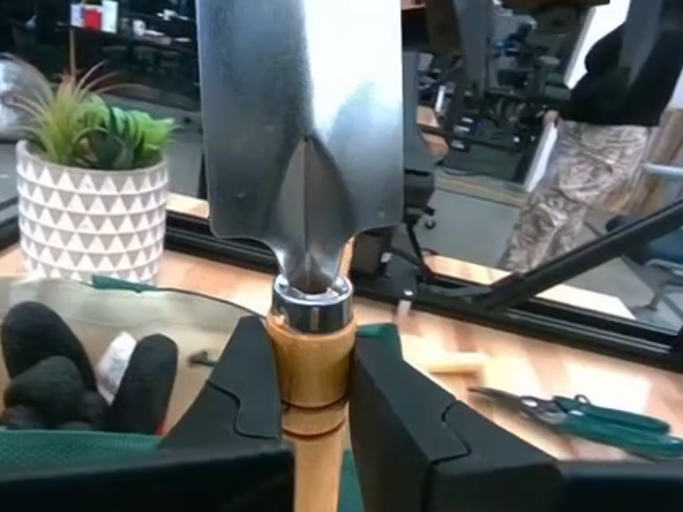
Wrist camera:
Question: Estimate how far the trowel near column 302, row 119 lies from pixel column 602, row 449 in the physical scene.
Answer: Looks like 0.442 metres.

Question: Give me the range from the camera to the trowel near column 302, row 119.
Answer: It's 0.084 metres away.

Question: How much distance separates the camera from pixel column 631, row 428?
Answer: Approximately 0.433 metres.

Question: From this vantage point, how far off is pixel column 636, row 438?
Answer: Looks like 0.424 metres.

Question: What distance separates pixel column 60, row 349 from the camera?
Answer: It's roughly 0.184 metres from the lens.

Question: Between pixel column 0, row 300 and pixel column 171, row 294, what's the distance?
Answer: 0.068 metres

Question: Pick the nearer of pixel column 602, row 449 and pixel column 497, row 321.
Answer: Closer: pixel column 602, row 449

